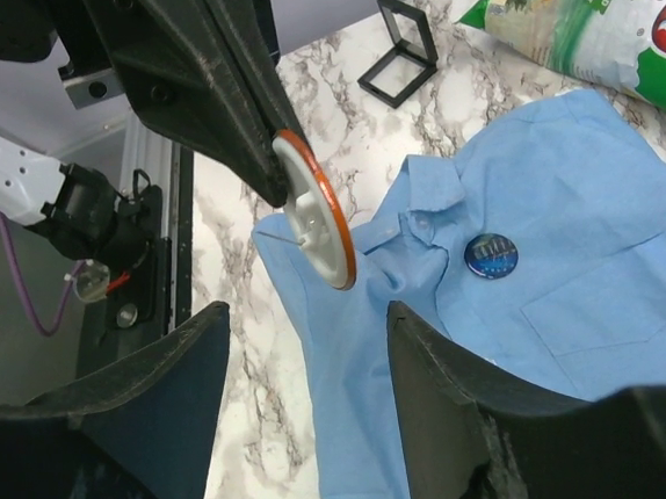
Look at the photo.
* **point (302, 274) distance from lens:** 38.2 cm.
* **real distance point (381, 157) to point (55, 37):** 34.2 cm.
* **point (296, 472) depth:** 39.5 cm.
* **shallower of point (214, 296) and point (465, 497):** Point (465, 497).
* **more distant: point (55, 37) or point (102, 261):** Point (102, 261).
